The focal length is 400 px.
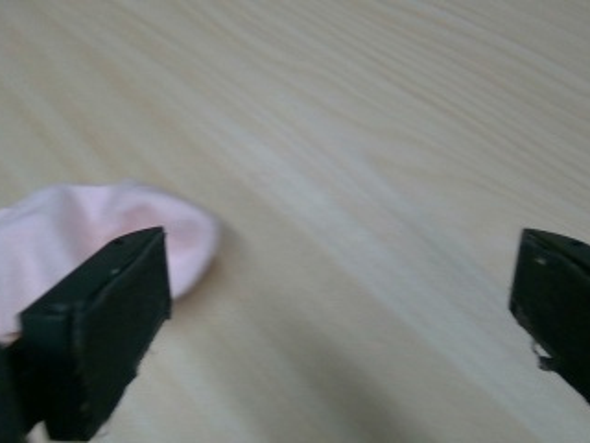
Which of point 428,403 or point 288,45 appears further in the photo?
point 288,45

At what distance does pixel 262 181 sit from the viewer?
0.201 m

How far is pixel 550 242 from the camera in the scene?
0.267 ft

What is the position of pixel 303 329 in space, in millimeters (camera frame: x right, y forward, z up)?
(4, 167, -45)

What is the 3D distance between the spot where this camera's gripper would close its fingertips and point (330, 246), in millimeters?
72

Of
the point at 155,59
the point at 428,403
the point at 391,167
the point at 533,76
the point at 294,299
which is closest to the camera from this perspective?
the point at 428,403

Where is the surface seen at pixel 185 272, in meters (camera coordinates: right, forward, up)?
(-0.049, 0.181, -0.023)

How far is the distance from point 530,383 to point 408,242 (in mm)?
73

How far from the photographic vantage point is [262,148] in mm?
210

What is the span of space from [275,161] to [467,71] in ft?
0.410

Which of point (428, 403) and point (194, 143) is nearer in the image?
point (428, 403)

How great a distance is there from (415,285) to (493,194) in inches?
2.44

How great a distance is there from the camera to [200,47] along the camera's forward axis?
0.812ft

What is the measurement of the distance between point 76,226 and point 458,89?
0.208 m

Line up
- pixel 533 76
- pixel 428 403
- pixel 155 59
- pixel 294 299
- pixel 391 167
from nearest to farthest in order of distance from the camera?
pixel 428 403
pixel 294 299
pixel 391 167
pixel 533 76
pixel 155 59

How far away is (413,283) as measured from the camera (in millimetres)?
173

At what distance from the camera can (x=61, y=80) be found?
241mm

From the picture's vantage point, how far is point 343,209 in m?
0.192

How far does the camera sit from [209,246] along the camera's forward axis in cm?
18.6

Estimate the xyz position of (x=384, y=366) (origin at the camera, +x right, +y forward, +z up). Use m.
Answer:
(0.036, 0.159, -0.058)

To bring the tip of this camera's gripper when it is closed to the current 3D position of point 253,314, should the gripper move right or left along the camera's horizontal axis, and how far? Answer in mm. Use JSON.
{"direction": "left", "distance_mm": 29}

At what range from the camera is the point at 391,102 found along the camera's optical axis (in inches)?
8.66

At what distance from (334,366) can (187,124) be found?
147mm

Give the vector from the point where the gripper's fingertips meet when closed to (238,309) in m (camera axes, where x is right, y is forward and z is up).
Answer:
(-0.036, 0.060, -0.029)

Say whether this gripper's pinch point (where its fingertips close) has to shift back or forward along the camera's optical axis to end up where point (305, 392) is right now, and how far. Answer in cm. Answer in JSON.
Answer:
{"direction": "forward", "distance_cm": 4.4}

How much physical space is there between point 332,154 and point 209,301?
0.312 ft

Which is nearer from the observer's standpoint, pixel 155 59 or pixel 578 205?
pixel 578 205
